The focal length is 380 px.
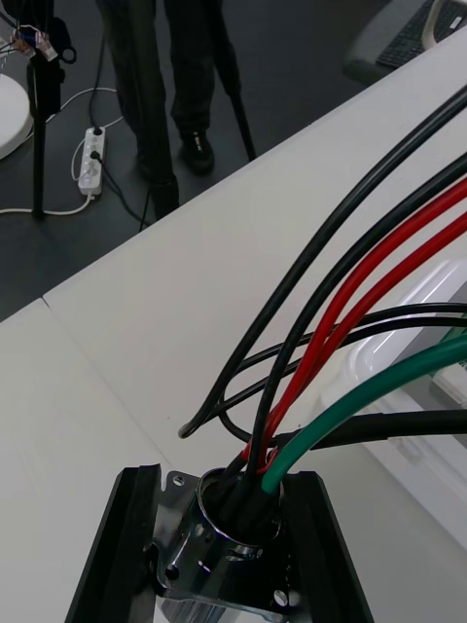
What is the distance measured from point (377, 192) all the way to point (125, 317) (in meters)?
0.338

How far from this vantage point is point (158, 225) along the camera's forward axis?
44.3 cm

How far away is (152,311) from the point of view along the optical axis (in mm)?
390

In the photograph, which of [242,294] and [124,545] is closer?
[124,545]

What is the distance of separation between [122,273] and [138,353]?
9.5 centimetres

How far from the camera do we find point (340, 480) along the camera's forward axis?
12.70 inches

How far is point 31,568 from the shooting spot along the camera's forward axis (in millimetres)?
285

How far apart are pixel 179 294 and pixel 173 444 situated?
0.492ft

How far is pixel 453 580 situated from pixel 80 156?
64.77 inches

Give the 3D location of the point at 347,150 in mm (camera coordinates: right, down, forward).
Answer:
(158, -214, 509)

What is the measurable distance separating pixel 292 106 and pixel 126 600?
1.776m

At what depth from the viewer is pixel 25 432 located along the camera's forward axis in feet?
1.083

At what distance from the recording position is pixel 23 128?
1444 millimetres

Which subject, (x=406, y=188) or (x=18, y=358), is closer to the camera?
(x=18, y=358)

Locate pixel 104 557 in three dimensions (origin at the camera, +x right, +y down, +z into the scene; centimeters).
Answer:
(-2.4, 4.6, 7.1)

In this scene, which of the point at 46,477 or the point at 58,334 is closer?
the point at 46,477

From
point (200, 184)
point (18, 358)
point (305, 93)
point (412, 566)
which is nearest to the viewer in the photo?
point (412, 566)

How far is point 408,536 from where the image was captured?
30.5 centimetres

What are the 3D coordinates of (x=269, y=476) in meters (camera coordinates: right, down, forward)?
(0.009, 0.038, 0.087)

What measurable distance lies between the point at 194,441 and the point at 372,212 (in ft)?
1.091

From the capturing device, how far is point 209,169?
1.407 metres

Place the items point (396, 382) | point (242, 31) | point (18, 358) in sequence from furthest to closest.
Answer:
point (242, 31) → point (18, 358) → point (396, 382)

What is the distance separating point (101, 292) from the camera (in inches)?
15.65
